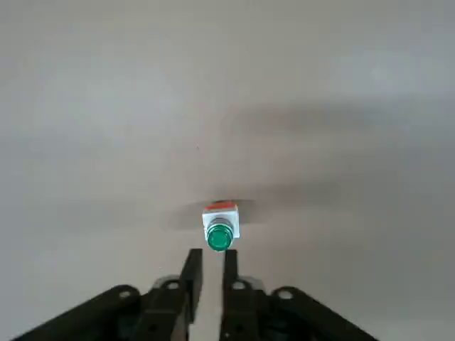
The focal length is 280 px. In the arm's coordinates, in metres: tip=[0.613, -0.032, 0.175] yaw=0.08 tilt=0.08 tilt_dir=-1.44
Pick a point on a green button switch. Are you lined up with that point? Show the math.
Green button switch: at (220, 226)
Where the gripper would land: (223, 187)
Gap right in the image ≈ -0.001 m
Gap up in the image ≈ -0.021 m
Image right, in the arm's axes = (cos(yaw), sin(yaw)) = (cos(0.08), sin(0.08)) = (0.997, 0.080)
Image up, in the arm's axes = (-sin(yaw), cos(yaw)) = (-0.080, 0.997)
Move = gap right × image right + gap up × image up = -0.001 × (0.997, 0.080) + (-0.021) × (-0.080, 0.997) = (0.001, -0.021) m
New position = tip + move = (0.613, -0.032) + (0.001, -0.021) = (0.614, -0.053) m
Length of the move = √(0.001² + (-0.021)²) = 0.021 m
Lined up (within 0.02 m)? 0.021 ≥ 0.02, so no
